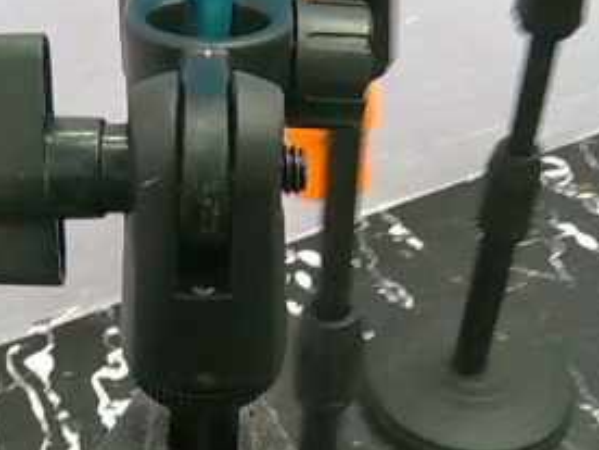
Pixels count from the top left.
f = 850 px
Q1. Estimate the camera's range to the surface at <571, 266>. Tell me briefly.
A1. I'd say 53.7 cm.

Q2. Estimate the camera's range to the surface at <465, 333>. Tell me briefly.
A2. I'd say 42.3 cm.

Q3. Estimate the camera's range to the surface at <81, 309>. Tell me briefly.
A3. I'd say 48.9 cm.

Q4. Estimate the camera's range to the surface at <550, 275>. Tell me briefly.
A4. I'd say 53.1 cm.

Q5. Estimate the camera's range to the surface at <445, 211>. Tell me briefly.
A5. I'd say 57.8 cm.

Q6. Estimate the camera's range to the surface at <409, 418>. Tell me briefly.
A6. I'd say 41.9 cm.

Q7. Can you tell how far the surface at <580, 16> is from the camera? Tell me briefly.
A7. It's roughly 32.0 cm from the lens.

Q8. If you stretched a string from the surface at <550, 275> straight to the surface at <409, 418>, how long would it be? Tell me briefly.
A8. About 16.1 cm.

